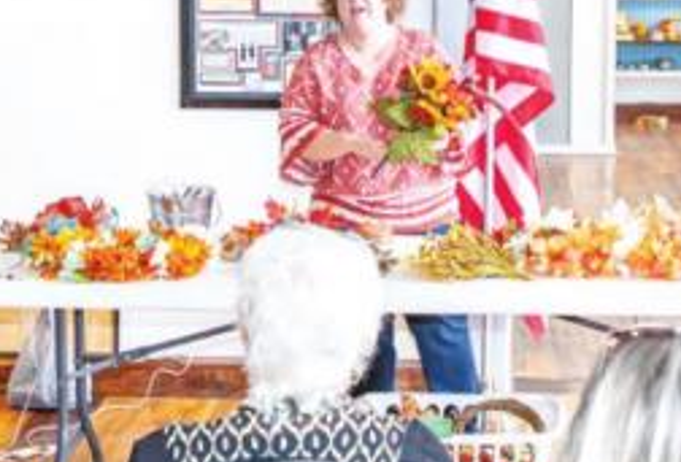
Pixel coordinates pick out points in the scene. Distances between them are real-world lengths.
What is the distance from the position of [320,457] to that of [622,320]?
544 centimetres

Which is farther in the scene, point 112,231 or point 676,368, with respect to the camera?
point 112,231

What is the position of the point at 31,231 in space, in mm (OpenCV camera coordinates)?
(-783, 0, 4929)

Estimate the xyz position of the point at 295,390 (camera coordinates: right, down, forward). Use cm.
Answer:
(-6, 22, 266)

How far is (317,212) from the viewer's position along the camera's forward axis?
193 inches

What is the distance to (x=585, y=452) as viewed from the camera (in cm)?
170

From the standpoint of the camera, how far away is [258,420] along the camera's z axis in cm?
260

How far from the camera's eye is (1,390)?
656cm

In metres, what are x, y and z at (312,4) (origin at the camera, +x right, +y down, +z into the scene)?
(-0.10, -0.76, 6.55)

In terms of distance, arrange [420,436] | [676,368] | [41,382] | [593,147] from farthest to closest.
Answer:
[593,147], [41,382], [420,436], [676,368]

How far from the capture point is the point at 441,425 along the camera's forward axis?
4926 mm

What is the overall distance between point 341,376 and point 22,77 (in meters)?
4.18

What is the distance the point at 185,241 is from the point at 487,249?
736 millimetres

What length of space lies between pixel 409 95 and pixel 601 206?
7165 mm

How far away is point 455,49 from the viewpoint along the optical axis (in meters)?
6.36

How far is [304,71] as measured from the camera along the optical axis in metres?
5.15

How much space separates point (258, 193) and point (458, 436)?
6.23 ft

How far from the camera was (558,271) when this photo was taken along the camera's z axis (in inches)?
183

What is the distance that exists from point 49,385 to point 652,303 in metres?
2.39

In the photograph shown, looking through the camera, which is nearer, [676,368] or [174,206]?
[676,368]

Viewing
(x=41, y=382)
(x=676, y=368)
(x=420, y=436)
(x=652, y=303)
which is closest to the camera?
(x=676, y=368)

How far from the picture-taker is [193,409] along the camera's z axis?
6.33m

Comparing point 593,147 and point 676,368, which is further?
point 593,147
